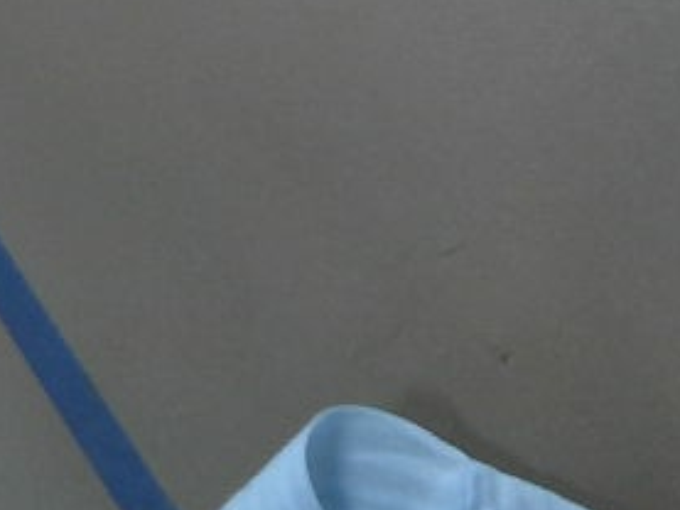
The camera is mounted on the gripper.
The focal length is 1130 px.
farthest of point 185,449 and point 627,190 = point 185,449
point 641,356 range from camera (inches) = 7
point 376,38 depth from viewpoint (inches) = 9
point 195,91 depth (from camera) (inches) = 9
